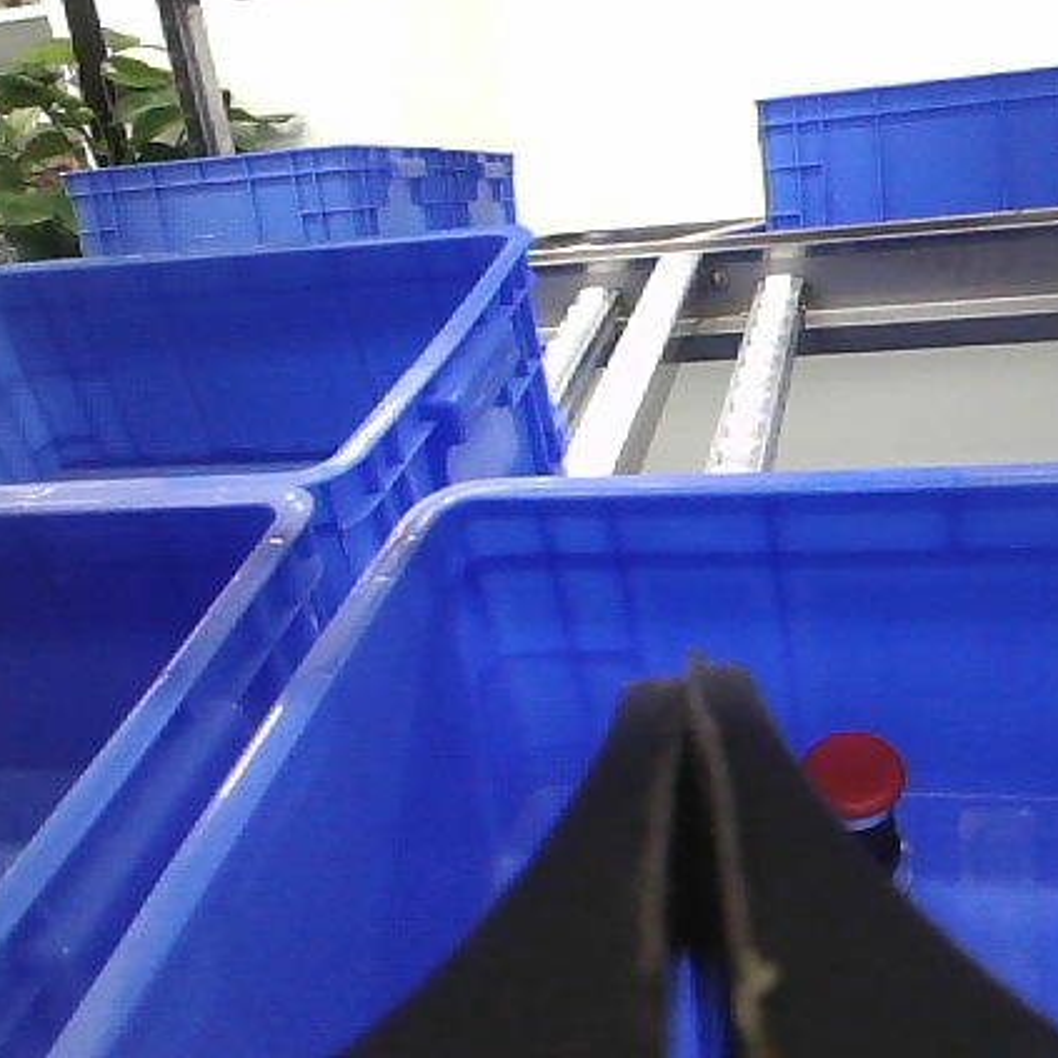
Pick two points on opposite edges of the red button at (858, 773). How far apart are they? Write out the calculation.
True size ≈ 3.5 cm
Endpoints: (828, 737), (889, 810)
Size in the image = √((889 - 828)² + (810 - 737)²) = 95 px
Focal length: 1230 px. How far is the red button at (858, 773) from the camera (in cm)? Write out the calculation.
Distance from the camera = focal length · true size / size in the image = 1230 · 3.5 / 95 = 45.3 cm
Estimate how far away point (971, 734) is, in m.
0.514
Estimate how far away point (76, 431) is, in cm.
93.7
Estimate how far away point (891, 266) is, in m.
1.134
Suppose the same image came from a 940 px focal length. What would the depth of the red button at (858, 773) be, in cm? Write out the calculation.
Distance from the camera = focal length · true size / size in the image = 940 · 3.5 / 95 = 34.6 cm
